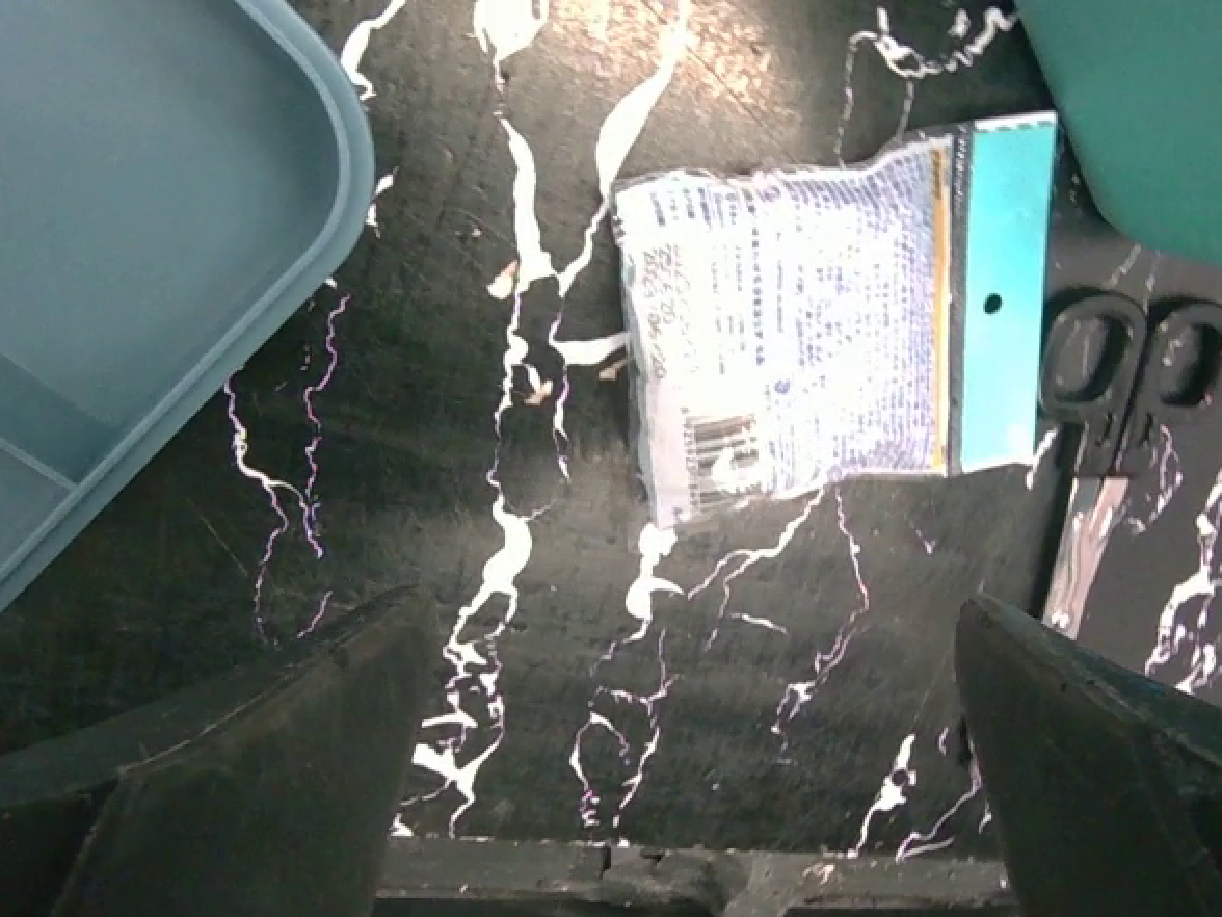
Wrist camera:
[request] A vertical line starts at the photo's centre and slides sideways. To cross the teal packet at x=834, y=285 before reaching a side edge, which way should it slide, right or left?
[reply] right
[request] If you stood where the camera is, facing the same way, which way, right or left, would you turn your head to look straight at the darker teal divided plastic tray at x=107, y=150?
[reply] left
